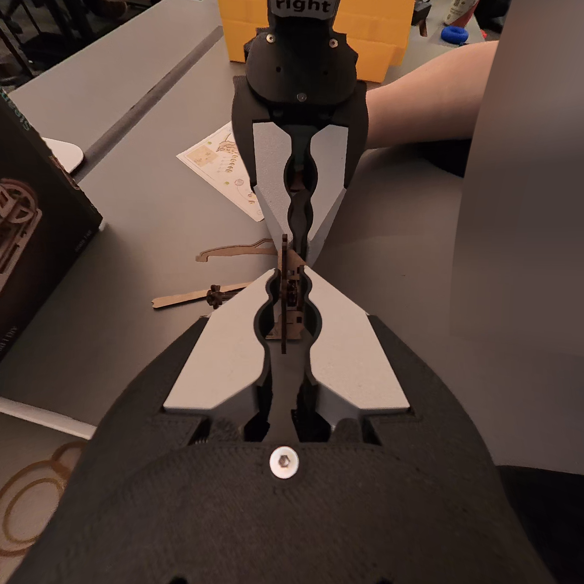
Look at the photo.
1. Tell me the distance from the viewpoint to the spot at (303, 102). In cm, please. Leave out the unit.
15.9
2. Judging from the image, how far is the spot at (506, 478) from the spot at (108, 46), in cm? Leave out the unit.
73.1
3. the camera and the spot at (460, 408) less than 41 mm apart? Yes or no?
no
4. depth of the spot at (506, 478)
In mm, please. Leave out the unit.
151
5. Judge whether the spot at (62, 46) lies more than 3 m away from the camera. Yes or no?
no
